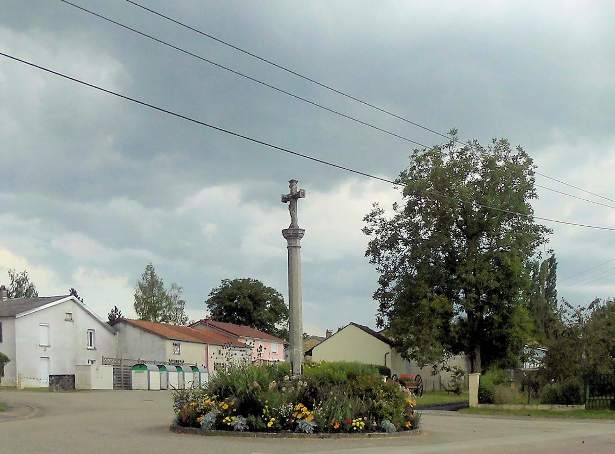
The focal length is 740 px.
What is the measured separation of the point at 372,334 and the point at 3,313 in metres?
30.4

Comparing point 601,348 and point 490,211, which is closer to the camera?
point 601,348

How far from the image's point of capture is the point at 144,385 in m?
53.3

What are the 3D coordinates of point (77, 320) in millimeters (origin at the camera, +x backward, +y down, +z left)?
(-55520, 7078, 17290)

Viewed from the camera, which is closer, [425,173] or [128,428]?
[128,428]

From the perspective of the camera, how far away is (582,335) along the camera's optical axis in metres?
32.3

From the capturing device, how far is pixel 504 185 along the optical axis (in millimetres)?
47020

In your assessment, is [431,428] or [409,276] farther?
[409,276]

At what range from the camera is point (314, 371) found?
18411mm

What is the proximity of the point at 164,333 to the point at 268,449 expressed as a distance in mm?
47637

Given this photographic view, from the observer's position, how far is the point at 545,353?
114 ft

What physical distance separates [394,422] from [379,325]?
3156 centimetres

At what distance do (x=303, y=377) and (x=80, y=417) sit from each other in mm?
9332

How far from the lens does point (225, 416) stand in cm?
1754

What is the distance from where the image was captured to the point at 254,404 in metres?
17.6

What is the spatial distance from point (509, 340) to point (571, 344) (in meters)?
15.1

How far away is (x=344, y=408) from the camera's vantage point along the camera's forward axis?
17398mm

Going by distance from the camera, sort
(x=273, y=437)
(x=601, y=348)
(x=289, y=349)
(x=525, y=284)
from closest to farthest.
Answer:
(x=273, y=437), (x=289, y=349), (x=601, y=348), (x=525, y=284)

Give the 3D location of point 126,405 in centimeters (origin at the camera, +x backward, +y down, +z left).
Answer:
(-3110, 755, 765)

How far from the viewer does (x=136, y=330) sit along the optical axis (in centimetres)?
6131

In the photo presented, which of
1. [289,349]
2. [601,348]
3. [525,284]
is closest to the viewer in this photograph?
[289,349]

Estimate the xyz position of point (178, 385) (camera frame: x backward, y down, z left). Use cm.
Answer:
(-5246, 1131, 917)

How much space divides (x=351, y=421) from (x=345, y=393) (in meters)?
0.73
